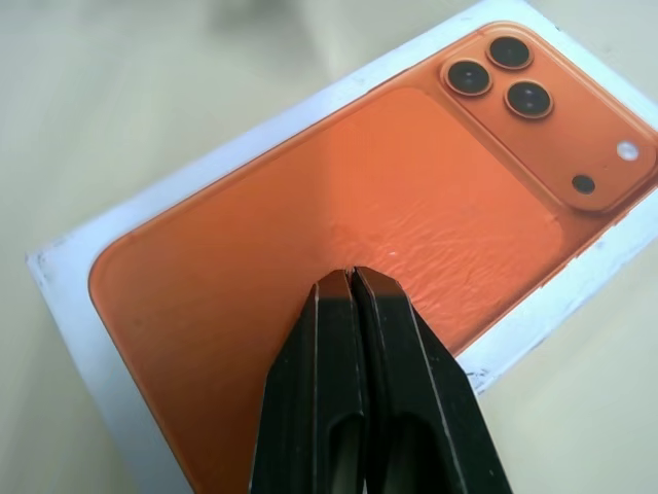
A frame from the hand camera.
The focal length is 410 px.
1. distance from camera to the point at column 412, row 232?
About 10.7 cm from the camera.
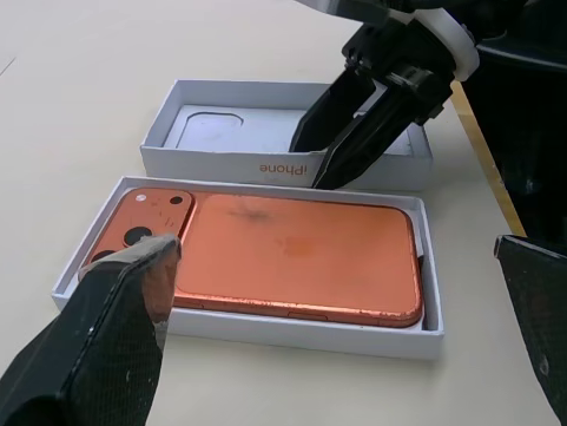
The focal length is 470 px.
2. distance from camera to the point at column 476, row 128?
About 34.7 cm from the camera.
